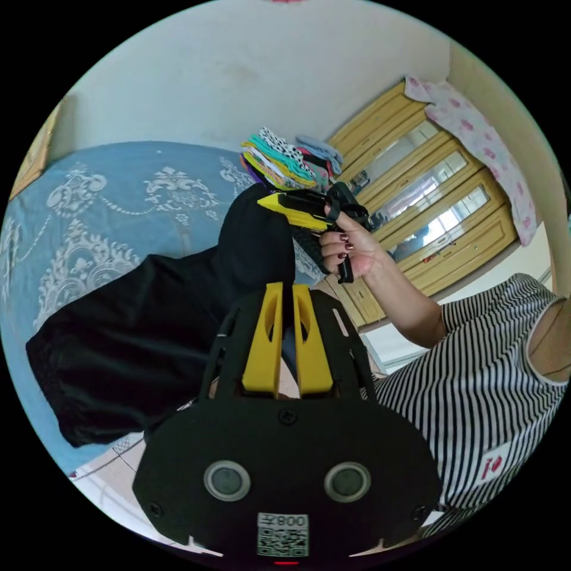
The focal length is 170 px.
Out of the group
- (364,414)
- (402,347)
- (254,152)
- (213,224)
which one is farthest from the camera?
(402,347)

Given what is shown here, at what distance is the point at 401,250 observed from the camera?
1.77 meters

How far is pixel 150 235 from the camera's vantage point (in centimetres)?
45.8

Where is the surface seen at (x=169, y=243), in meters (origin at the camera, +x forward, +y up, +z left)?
(0.502, 0.174, 0.425)

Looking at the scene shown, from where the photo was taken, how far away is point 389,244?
180.9 cm

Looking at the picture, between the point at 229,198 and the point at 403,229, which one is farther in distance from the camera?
the point at 403,229

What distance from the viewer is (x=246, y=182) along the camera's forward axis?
1010 mm

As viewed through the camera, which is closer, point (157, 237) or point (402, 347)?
point (157, 237)

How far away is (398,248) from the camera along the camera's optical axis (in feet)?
5.86

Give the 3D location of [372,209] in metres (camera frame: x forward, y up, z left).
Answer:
(1.717, 0.979, -1.010)

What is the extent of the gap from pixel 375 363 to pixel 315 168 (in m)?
2.88

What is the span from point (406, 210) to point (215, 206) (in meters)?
1.99

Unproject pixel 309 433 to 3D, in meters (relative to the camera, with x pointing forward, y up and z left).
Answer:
(0.043, -0.046, -0.007)

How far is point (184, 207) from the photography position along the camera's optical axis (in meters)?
0.60

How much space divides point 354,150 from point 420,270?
165.8 cm

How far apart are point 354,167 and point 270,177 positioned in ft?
4.15

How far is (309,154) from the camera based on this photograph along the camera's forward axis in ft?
4.47

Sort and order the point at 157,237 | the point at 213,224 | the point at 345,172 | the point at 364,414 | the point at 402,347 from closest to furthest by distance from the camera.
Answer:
1. the point at 364,414
2. the point at 157,237
3. the point at 213,224
4. the point at 345,172
5. the point at 402,347

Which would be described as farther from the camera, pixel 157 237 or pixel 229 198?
pixel 229 198

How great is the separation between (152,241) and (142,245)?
41mm

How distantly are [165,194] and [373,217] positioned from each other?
202.8 centimetres

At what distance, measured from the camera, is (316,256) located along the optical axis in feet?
3.29

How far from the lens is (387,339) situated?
2.27 meters
